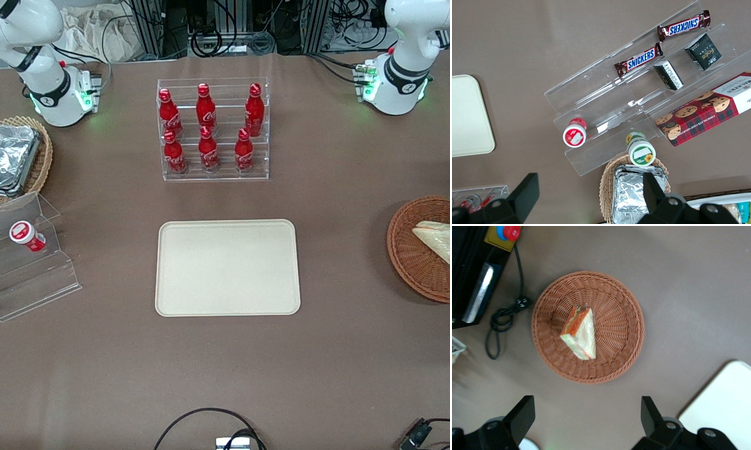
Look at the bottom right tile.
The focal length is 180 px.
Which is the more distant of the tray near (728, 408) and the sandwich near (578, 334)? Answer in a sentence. The tray is further.
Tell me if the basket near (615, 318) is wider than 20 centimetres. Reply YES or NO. YES
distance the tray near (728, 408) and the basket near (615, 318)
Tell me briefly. Just about 43.0 centimetres.
